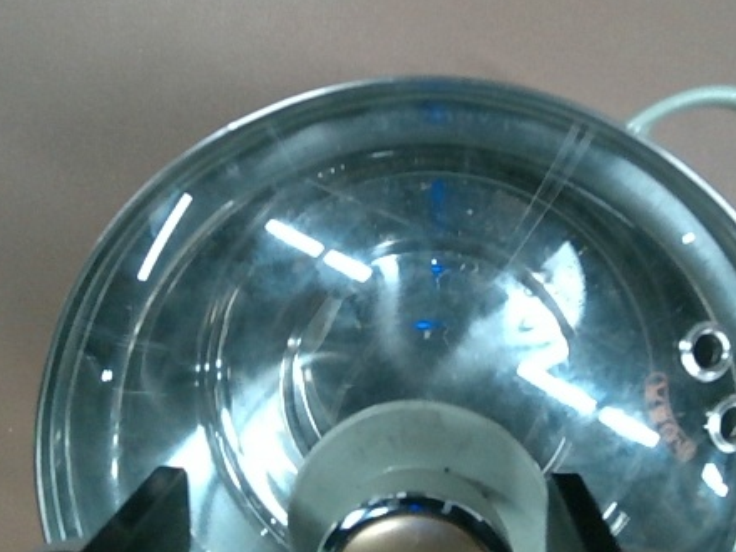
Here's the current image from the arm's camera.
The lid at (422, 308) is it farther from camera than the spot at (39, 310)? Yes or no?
No
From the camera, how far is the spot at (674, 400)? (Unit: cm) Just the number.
20.3
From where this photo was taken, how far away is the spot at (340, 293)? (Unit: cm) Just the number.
26.7
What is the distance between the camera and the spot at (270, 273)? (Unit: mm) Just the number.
239
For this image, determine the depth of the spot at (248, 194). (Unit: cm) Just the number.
20.7
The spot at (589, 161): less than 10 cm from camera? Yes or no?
No
